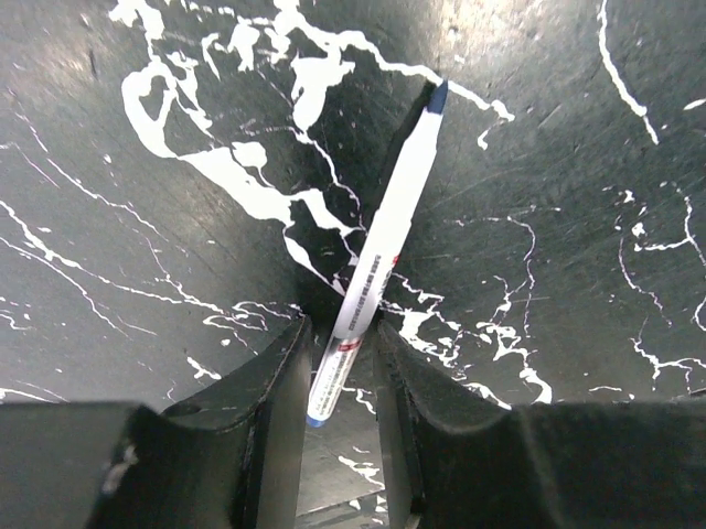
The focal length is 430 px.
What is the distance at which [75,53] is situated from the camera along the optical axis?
0.303 ft

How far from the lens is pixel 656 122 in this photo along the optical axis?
104 millimetres

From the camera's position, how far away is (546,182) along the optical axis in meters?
0.114

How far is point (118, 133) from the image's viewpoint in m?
0.104

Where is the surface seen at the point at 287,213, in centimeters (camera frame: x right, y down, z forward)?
(-1.6, -1.5, 11.9)

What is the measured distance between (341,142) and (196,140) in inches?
1.39

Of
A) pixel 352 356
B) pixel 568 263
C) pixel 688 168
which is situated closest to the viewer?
pixel 688 168

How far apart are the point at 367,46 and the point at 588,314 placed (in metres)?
0.115

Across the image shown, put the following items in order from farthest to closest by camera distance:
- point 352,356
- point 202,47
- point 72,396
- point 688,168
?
1. point 72,396
2. point 352,356
3. point 688,168
4. point 202,47

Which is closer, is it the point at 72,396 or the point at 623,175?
the point at 623,175

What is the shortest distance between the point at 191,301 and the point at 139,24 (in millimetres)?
81

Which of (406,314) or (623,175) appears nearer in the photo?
(623,175)

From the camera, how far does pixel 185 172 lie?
0.111 meters

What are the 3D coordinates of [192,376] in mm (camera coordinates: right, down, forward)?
(-59, 42, 166)

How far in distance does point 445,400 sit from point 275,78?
0.251 feet

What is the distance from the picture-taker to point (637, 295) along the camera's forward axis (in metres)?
0.142

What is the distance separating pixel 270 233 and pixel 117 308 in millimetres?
62

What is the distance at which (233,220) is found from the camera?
0.121 m

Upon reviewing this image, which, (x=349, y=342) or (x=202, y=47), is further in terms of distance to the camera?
(x=349, y=342)

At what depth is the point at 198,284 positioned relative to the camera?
13.6 cm

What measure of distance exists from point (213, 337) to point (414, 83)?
10.6 cm

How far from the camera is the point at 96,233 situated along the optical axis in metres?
0.122

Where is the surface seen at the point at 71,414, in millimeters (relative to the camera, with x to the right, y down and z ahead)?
(-21, 12, 33)
